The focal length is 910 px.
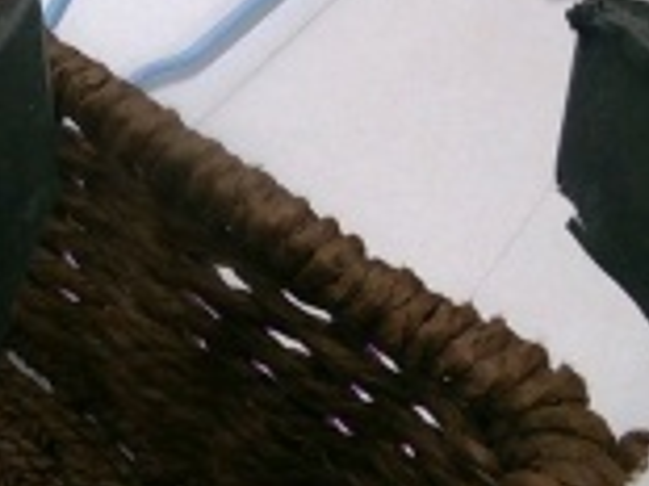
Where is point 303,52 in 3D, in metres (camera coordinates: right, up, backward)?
(-0.007, 0.060, -0.284)

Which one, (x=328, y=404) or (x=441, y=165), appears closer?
(x=328, y=404)

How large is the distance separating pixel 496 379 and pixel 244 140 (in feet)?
0.554

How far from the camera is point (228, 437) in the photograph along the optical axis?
16.4 cm

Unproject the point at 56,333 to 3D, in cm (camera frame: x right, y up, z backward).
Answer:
(-5.5, -1.8, -18.5)

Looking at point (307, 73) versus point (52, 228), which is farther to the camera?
point (307, 73)

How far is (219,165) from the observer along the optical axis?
0.118 meters

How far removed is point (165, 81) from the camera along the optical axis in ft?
0.884

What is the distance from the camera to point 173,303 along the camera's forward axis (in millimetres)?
146

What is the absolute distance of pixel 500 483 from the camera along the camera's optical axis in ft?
0.350

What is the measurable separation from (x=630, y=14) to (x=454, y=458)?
5.7 centimetres

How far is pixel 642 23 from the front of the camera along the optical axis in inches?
4.03

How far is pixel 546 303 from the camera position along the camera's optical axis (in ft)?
0.820

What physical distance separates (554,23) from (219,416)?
200 millimetres

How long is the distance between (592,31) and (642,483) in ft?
0.504

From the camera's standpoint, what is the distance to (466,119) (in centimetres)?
27.8

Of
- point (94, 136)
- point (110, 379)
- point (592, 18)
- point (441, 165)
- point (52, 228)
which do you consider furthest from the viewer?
point (441, 165)

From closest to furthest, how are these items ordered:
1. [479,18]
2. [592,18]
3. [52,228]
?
[592,18] → [52,228] → [479,18]

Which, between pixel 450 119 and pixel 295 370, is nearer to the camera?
pixel 295 370

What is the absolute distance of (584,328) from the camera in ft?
0.812

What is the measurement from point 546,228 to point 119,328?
0.141 metres

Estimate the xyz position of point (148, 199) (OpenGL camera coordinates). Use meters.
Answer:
(-0.025, 0.006, -0.129)

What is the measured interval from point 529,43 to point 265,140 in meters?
0.096
